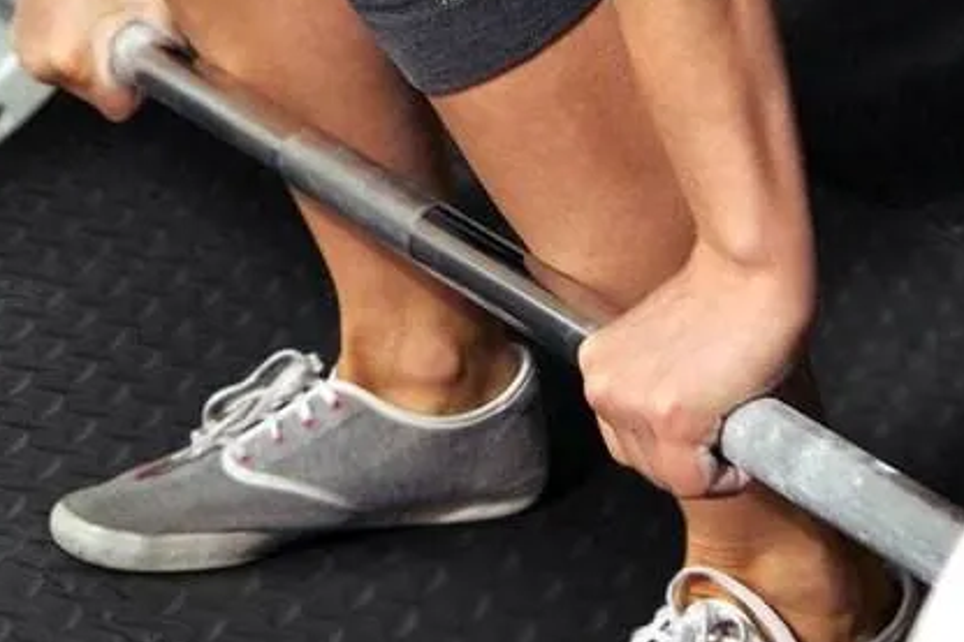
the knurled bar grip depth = 2.3 meters
